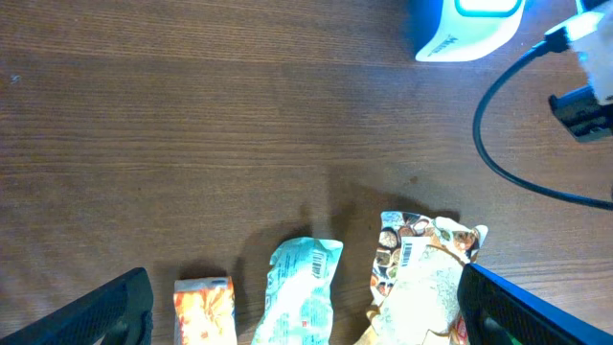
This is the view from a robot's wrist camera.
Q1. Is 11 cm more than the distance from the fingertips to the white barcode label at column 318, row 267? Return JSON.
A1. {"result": false}

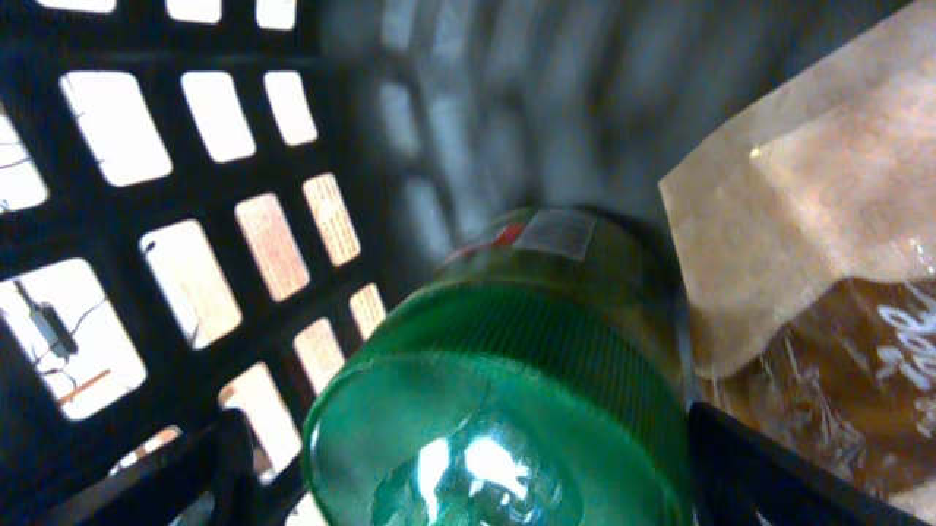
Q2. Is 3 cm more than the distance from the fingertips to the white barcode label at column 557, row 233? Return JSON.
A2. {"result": false}

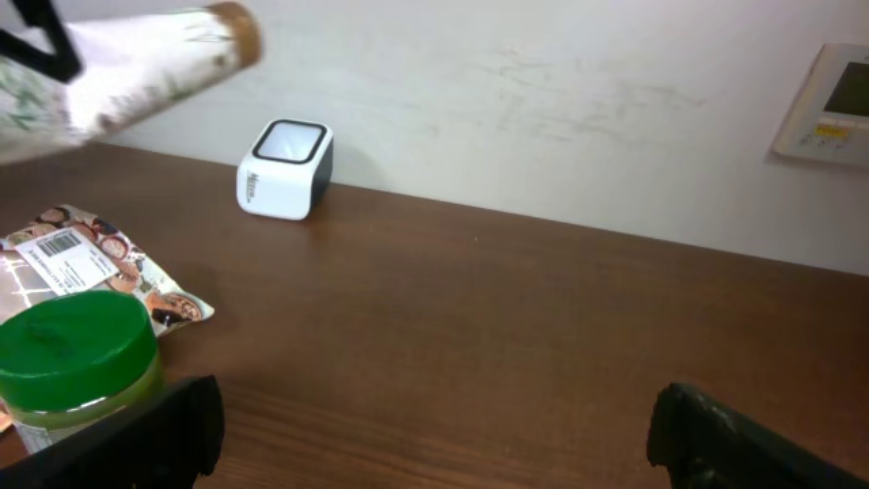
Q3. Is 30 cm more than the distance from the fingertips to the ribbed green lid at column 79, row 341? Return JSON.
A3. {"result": true}

